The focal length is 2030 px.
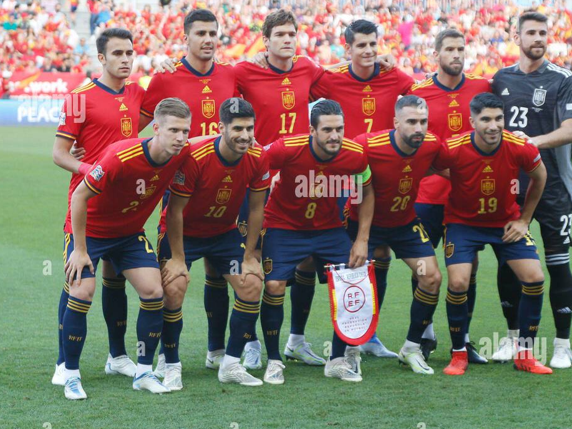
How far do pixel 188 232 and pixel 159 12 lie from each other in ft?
165

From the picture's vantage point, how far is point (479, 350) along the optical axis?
1353cm

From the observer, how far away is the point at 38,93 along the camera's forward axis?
55344mm

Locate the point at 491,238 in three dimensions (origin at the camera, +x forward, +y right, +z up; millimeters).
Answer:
(12780, 1299, -152)

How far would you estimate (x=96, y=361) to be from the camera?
13.0 metres

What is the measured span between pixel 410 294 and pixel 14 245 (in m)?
5.54

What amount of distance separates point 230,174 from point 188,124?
88 centimetres

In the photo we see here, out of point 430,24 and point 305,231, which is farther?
point 430,24

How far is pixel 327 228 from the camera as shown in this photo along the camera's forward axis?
41.5 feet

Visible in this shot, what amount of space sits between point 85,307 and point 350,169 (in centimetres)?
186

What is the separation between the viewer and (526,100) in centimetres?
1329

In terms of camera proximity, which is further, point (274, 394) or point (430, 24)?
point (430, 24)

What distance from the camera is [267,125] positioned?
13.5 metres

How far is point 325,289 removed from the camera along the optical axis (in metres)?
18.0

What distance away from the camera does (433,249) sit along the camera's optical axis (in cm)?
1306

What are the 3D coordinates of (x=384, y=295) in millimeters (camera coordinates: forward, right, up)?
(15682, 762, -630)

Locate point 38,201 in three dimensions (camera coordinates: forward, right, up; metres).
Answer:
(27.58, -3.36, 0.17)

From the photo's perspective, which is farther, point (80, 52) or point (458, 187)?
point (80, 52)

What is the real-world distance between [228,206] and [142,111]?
57.0 inches

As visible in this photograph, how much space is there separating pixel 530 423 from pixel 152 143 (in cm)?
267

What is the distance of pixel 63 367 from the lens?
1176 cm
